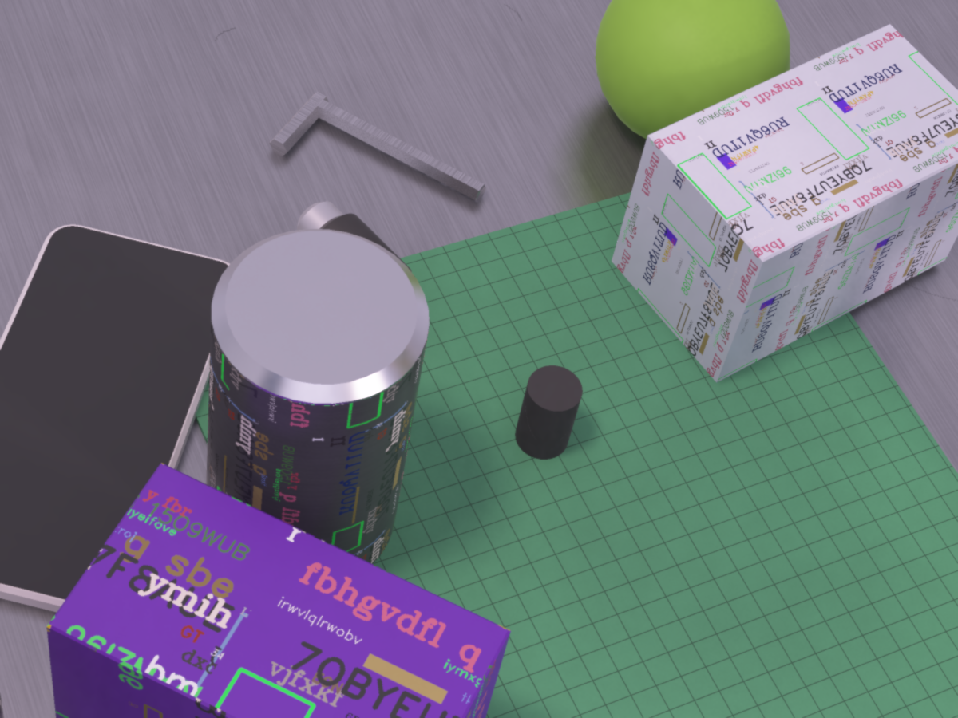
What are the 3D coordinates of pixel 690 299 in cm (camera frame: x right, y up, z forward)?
(7.9, 2.2, 75.3)

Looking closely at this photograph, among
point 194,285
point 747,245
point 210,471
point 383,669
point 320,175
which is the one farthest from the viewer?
point 320,175

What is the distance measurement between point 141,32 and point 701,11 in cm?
23.2

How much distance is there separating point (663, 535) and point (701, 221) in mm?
113

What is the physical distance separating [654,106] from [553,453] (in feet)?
0.498

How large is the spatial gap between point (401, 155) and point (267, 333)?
22.1 cm

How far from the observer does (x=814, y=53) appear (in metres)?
0.876

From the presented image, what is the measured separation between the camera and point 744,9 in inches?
30.91

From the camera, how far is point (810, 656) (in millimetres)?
700

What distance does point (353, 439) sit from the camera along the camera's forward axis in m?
0.613

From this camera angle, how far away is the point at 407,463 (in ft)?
2.378

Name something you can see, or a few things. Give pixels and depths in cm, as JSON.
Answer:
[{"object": "phone", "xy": [93, 396], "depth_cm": 71.8}, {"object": "cap", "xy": [548, 412], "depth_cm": 70.8}]

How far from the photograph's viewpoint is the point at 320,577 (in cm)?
60.6

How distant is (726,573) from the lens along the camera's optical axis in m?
0.715

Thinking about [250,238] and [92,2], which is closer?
[250,238]

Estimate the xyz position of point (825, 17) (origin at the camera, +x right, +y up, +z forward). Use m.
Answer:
(0.153, 0.150, 0.890)

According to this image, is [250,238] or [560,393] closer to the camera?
[560,393]

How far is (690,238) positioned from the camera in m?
0.735
